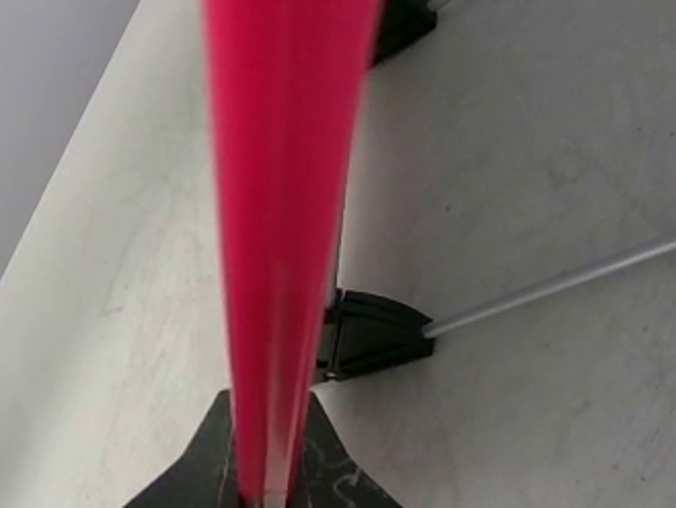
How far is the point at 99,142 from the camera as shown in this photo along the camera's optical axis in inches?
24.55

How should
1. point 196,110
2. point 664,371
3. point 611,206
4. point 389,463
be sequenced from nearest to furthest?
point 664,371 < point 611,206 < point 389,463 < point 196,110

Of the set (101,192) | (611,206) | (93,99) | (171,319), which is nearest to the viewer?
(611,206)

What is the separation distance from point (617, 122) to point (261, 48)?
21.4 centimetres

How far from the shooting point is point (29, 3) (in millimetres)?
696

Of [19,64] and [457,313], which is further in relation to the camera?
[19,64]

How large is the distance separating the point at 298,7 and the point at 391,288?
0.243 meters

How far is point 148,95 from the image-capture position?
0.577m

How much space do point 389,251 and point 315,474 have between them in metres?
0.198

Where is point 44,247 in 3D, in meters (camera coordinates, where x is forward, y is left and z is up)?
(0.625, 0.235, 0.005)

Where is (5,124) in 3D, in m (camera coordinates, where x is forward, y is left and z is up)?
(0.707, 0.299, 0.116)

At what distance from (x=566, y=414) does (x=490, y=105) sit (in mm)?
121

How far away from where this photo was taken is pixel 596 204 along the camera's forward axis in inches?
9.37

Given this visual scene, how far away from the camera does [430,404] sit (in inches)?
9.94

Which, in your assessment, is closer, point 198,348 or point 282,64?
point 282,64

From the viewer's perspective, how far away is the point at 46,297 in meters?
0.573

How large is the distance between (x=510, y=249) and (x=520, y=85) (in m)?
0.063

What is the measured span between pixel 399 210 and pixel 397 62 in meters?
0.078

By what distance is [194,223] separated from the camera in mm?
435

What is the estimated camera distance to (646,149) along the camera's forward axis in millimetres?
234

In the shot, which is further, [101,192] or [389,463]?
[101,192]

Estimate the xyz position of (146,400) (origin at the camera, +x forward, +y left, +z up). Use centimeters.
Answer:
(39.4, 9.7, -7.4)

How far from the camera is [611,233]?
0.755 ft
